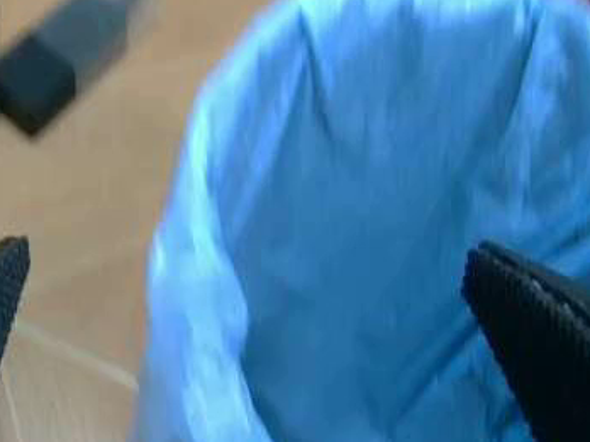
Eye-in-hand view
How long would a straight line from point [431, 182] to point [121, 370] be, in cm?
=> ~22.8 cm
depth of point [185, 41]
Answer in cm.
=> ~53.9 cm
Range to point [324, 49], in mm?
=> ~195 mm
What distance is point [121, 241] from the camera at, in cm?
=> ~41.3 cm
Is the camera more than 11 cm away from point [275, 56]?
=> yes
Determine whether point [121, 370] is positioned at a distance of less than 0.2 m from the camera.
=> no
